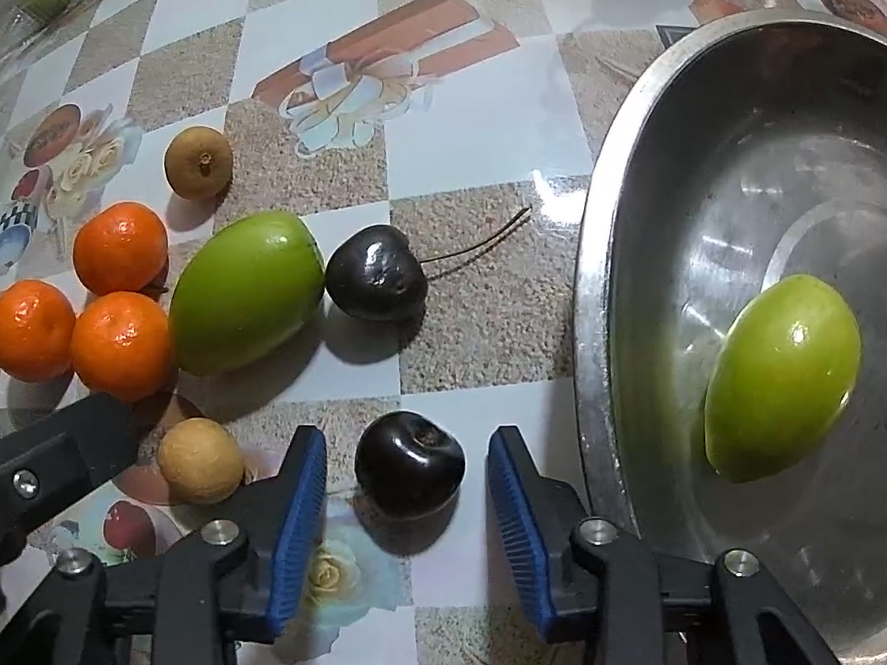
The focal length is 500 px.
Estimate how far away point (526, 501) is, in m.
0.089
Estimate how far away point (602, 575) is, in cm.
6.7
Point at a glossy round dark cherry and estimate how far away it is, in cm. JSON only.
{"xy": [409, 462], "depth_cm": 11.3}
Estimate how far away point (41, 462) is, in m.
0.072
